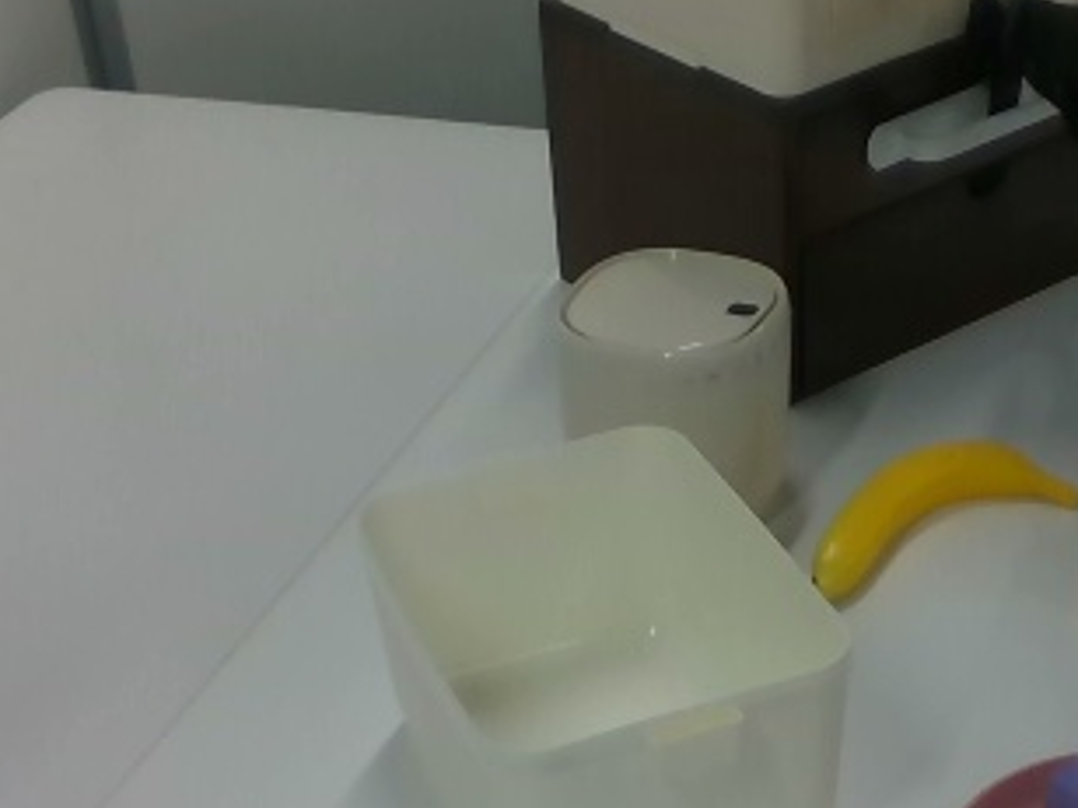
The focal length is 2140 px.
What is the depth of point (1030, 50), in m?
1.25
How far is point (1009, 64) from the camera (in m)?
1.31
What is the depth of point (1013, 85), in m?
1.36
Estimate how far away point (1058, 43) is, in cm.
123.4
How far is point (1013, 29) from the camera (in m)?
1.25
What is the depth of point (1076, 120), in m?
1.29
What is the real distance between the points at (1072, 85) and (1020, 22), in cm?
5.9
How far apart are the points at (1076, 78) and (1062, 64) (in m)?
0.03
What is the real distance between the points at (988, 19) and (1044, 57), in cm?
8.1
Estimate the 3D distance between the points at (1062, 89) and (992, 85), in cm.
8.1
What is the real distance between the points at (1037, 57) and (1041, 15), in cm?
3.1
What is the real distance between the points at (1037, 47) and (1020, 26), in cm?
1.6
